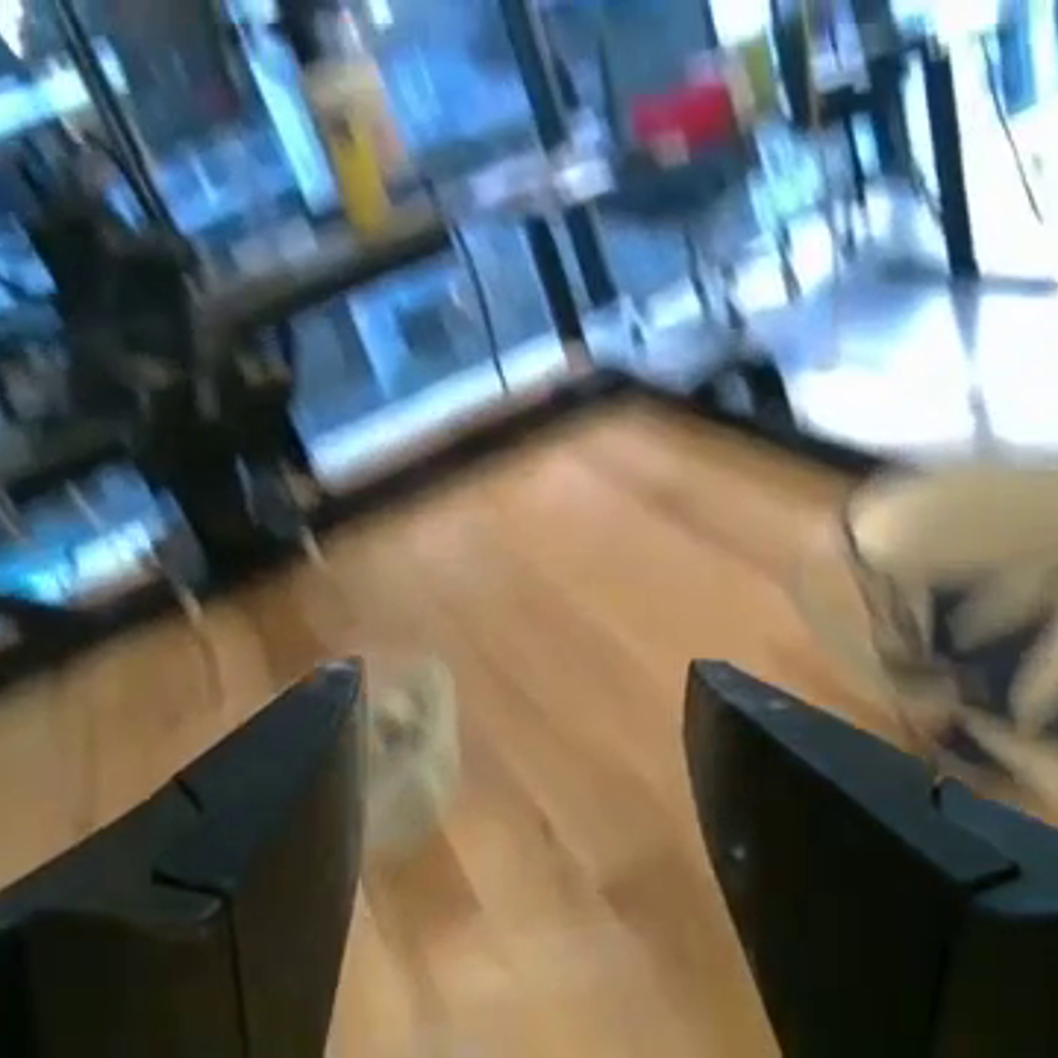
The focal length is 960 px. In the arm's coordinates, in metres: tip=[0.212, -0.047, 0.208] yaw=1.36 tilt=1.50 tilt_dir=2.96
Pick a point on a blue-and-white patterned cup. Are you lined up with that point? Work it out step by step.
Blue-and-white patterned cup: pixel (977, 542)
Where the gripper would land, going straight down: below the image
Offset right in the image ≈ 0.133 m
Offset up in the image ≈ 0.204 m
Image right, in the arm's axes = (cos(yaw), sin(yaw)) = (cos(1.36), sin(1.36)) = (0.209, 0.978)
Image up, in the arm's axes = (-sin(yaw), cos(yaw)) = (-0.978, 0.209)
Move = offset right · image right + offset up · image up = 0.133 · (0.209, 0.978) + 0.204 · (-0.978, 0.209) = (-0.172, 0.173) m
Target = tip + move = (0.212, -0.047) + (-0.172, 0.173) = (0.040, 0.126) m
Distance to move = √((-0.172)² + 0.173²) = 0.244 m
Lined up (within 0.02 m)? 0.244 ≥ 0.02, so no
